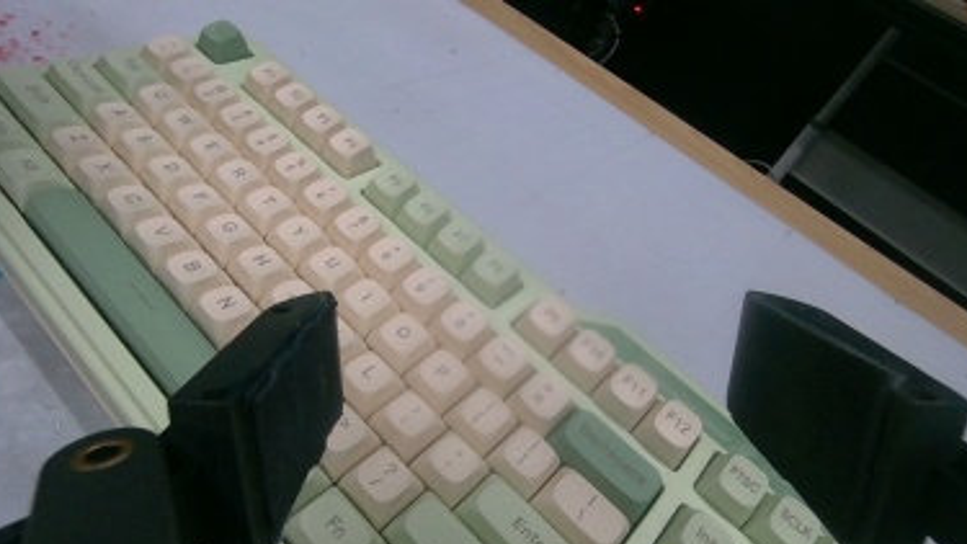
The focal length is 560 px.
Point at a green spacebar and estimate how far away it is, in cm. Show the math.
Location: (156, 328)
Edge pixels: (93, 302), (138, 264)
Apparent size = √((138 - 93)² + (302 - 264)²) = 59 px
Real size ≈ 1.7 cm
Distance = focal length · real size / apparent size = 560 · 1.7 / 59 = 16.1 cm
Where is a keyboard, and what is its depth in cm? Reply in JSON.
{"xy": [540, 483], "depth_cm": 17.0}
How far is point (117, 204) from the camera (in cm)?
18.9
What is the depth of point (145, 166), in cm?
20.7
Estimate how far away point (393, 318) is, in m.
0.190
